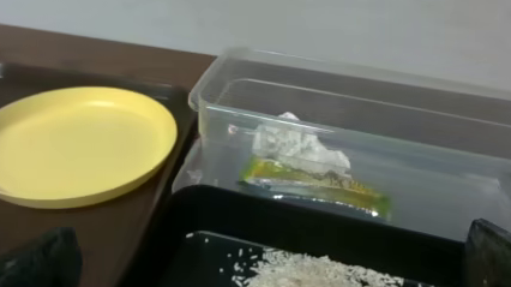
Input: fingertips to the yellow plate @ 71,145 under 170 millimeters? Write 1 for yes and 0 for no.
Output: 0
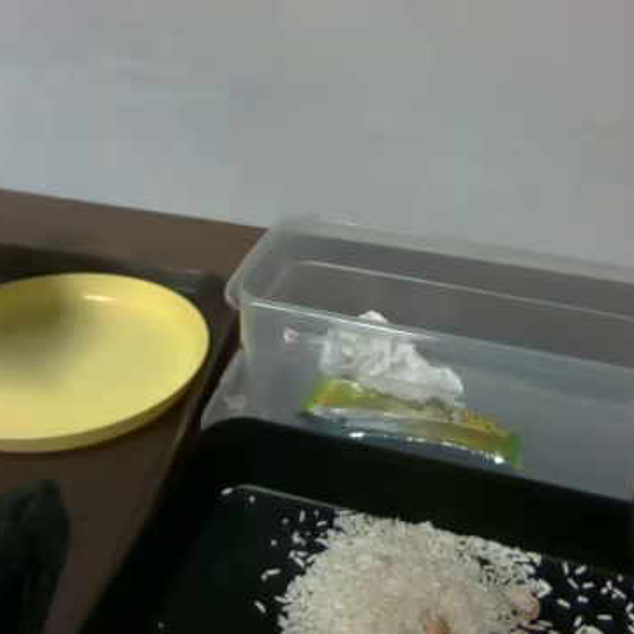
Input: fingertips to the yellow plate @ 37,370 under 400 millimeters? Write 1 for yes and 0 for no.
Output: 1
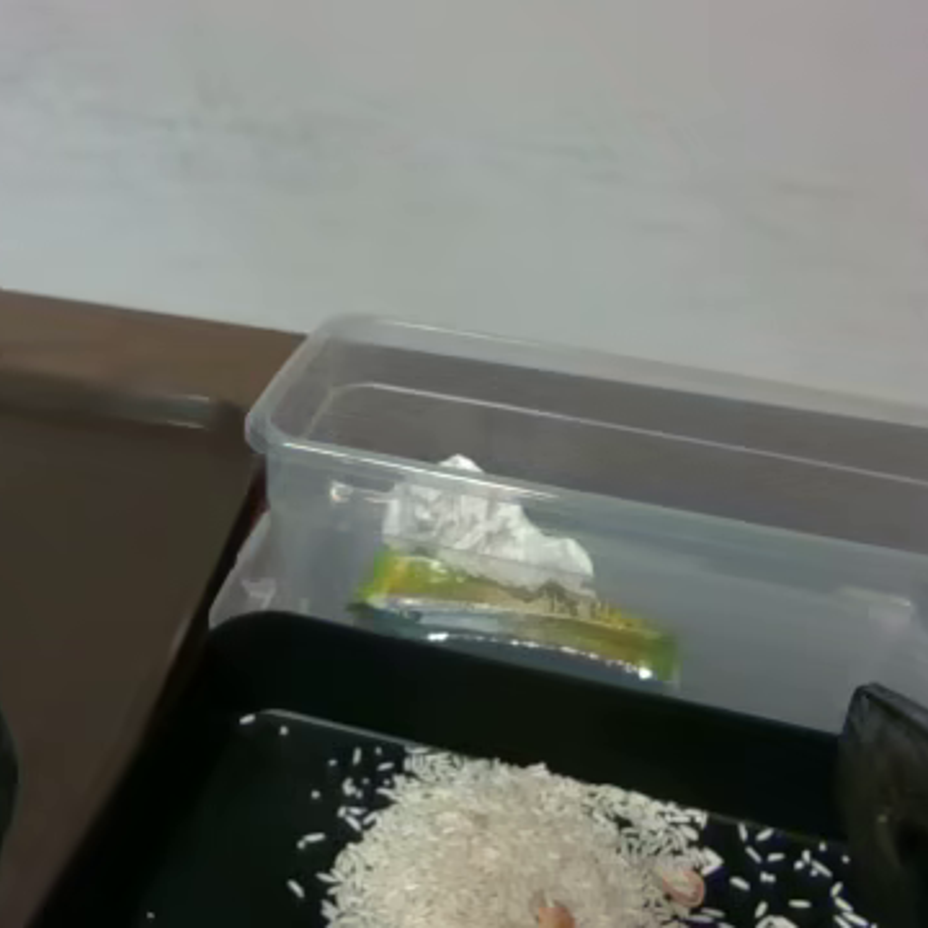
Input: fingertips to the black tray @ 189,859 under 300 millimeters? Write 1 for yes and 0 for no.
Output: 1
